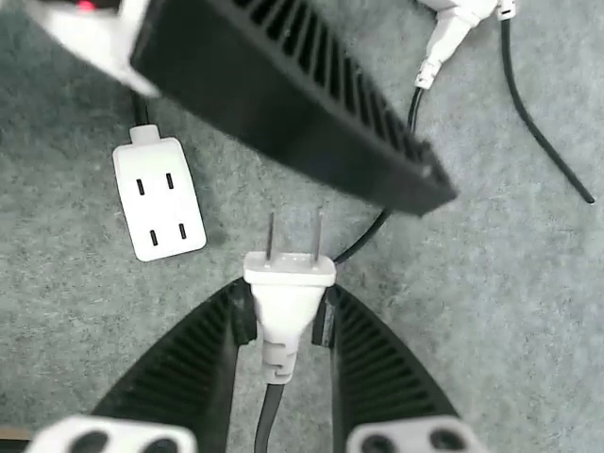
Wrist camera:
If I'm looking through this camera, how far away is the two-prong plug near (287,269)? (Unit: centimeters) 12.4 cm
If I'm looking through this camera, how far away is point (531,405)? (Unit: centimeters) 28.2 cm
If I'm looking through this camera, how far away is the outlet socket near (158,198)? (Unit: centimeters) 17.8 cm
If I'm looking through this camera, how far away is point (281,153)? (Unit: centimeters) 8.3 cm
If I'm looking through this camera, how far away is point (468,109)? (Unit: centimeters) 23.6 cm
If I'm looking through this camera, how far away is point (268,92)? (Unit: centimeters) 7.2 cm
